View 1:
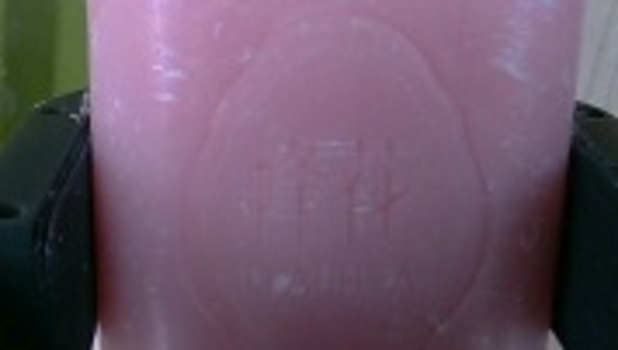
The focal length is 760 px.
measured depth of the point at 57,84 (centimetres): 16
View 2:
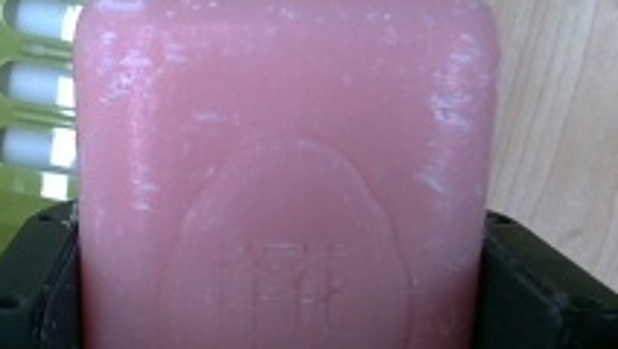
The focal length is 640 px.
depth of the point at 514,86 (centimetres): 19
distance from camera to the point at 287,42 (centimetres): 7
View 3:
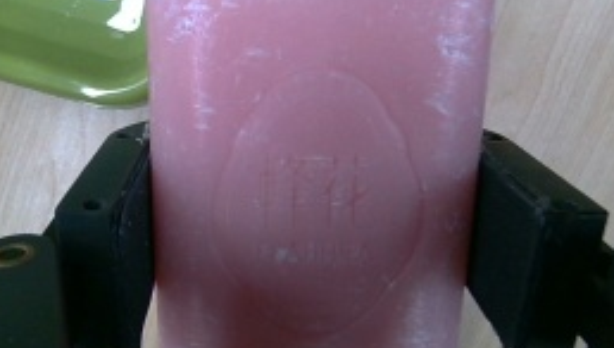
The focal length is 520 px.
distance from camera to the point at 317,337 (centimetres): 8
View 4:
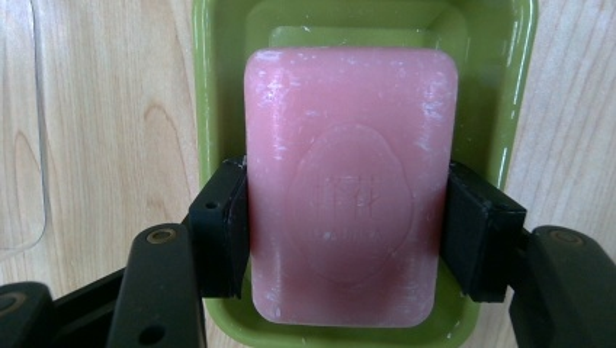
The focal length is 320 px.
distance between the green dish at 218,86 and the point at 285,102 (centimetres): 4
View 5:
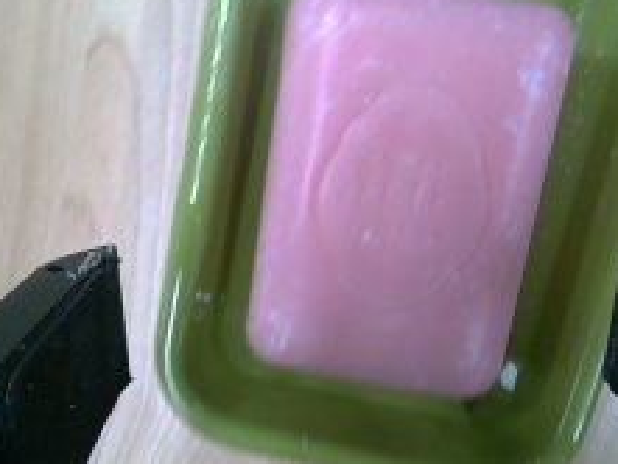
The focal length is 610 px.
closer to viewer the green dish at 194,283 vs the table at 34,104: green dish
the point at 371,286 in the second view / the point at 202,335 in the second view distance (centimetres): 2
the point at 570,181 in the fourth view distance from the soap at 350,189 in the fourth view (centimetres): 11
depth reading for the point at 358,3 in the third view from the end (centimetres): 7
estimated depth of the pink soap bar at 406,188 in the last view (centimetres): 12
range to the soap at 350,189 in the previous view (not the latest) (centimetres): 7
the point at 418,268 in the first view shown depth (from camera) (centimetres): 8
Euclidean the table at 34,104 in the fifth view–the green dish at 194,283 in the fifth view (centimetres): 7
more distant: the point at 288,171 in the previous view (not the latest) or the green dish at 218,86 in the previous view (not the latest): green dish at 218,86 in the previous view (not the latest)
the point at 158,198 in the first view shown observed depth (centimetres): 7
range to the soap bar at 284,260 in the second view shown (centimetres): 7
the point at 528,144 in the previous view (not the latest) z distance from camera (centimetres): 12
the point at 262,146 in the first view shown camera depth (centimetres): 7
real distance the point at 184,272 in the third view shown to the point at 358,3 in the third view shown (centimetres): 5
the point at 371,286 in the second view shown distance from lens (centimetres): 7
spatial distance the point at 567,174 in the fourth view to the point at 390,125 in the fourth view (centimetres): 10
